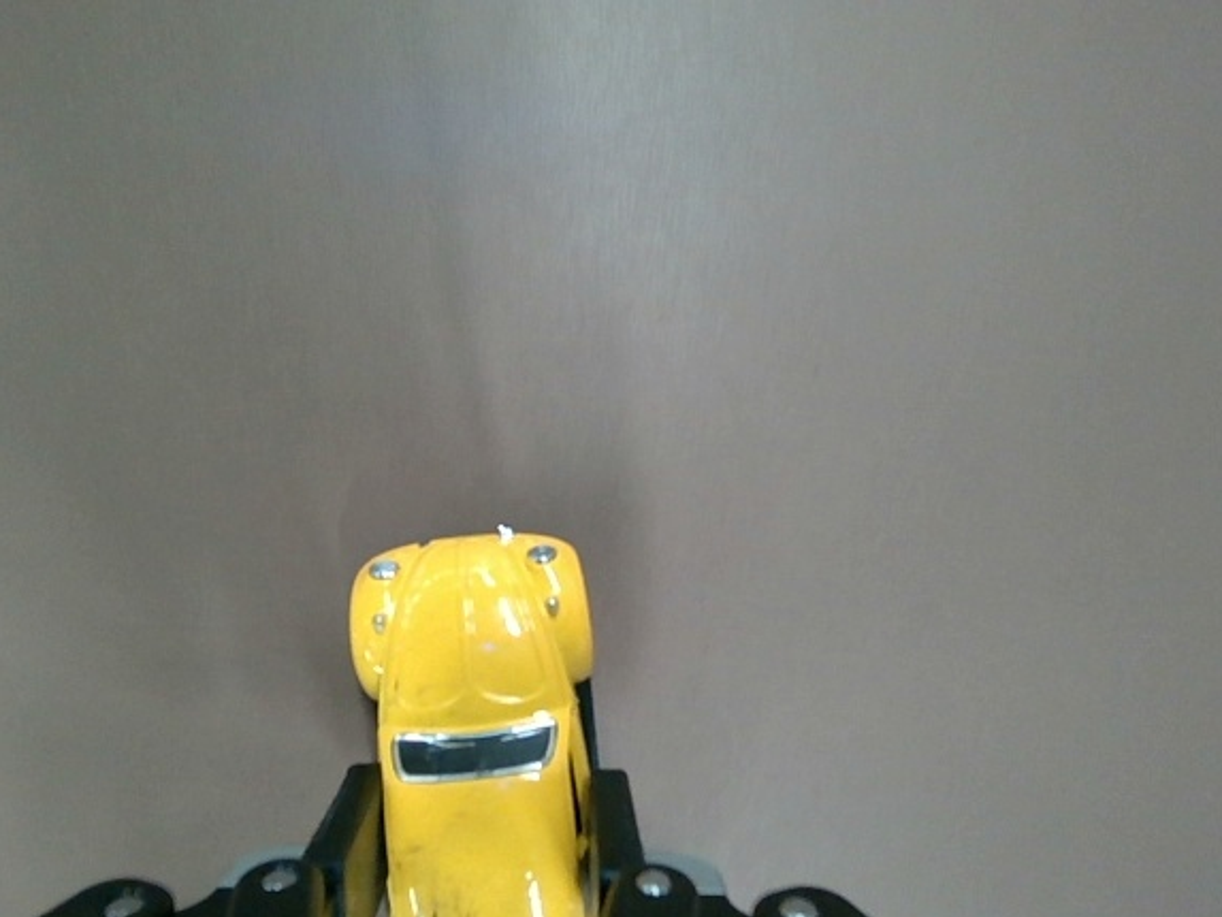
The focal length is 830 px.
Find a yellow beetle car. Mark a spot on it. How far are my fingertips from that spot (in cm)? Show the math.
Where the fingertips would meet: at (492, 815), depth ≈ 16.4 cm
Yellow beetle car: at (472, 645), depth ≈ 15.1 cm
Ahead = object depth − fingertip depth = 15.1 − 16.4 = -1.3 cm
Right of the fingertips ≈ -0.3 cm
Down from the fingertips ≈ -3.6 cm
Straight-line distance = √(ahead² + right² + down²) = √((-1.3)² + (-0.3)² + (-3.6)²) = 3.8 cm
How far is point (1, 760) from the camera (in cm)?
18.0
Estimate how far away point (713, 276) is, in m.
0.184
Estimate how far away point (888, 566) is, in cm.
18.8
